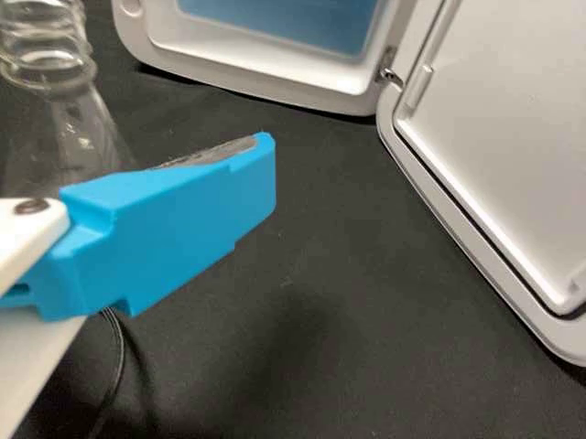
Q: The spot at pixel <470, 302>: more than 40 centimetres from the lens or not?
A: No.
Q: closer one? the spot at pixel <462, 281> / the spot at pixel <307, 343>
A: The spot at pixel <307, 343>.
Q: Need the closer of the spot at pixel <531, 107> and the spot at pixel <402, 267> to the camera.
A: The spot at pixel <531, 107>.
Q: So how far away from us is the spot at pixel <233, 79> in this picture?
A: 39 centimetres.
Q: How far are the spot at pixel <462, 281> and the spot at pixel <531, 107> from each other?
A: 12 centimetres.
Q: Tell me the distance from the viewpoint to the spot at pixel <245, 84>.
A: 39 centimetres.
